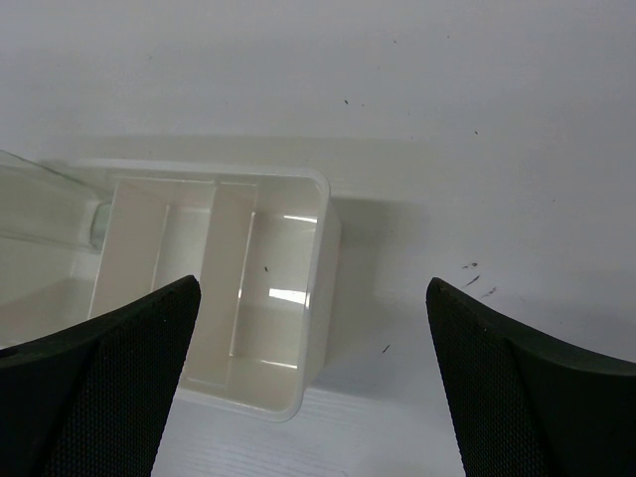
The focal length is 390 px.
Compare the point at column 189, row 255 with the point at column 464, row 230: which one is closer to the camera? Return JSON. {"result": "point at column 464, row 230"}
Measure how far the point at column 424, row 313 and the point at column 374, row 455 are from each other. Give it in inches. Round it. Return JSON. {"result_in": 4}
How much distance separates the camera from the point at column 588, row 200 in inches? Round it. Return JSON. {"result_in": 11}
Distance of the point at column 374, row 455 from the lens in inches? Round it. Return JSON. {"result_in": 11}
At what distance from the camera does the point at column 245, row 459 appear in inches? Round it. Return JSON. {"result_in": 12}
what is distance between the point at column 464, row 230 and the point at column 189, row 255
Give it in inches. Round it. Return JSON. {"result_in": 9}
